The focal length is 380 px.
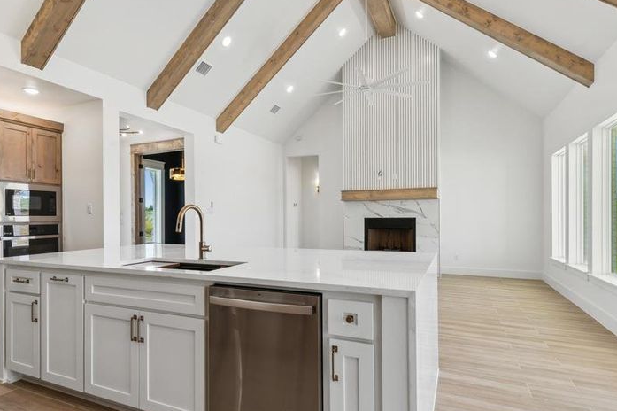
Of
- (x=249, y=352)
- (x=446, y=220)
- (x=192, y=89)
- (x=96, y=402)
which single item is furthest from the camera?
(x=446, y=220)

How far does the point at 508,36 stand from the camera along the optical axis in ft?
15.5

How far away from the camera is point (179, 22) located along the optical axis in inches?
167

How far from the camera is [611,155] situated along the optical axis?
4543 mm

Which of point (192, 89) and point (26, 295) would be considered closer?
point (26, 295)

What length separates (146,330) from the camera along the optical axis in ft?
6.50

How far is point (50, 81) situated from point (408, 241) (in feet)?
19.5

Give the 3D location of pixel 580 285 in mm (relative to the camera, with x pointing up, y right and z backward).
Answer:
(-1013, 3366, -5095)

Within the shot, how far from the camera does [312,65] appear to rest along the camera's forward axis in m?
6.86

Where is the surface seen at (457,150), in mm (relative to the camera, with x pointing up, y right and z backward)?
(1042, 2793, -7629)

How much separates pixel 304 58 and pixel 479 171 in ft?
12.6

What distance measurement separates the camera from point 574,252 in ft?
18.5

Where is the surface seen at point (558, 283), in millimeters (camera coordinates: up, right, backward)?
(-1168, 3689, -6051)

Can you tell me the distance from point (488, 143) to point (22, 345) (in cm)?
755

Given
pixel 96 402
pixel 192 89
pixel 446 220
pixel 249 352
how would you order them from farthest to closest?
pixel 446 220, pixel 192 89, pixel 96 402, pixel 249 352

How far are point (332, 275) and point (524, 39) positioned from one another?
4236mm

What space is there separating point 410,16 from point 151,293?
6248mm

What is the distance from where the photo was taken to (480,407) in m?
2.39

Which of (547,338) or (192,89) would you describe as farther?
(192,89)

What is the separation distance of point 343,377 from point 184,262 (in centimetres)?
127

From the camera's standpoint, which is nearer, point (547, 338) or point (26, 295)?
point (26, 295)

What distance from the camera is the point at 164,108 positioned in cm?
518

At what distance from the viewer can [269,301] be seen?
170 centimetres
